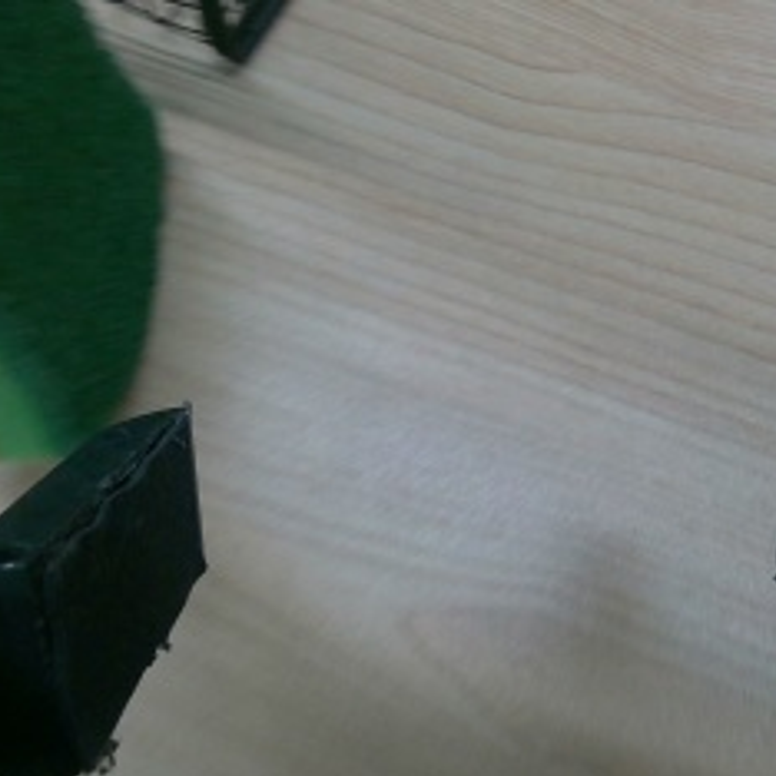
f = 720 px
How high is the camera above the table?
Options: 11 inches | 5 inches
5 inches
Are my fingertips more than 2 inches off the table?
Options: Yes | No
No
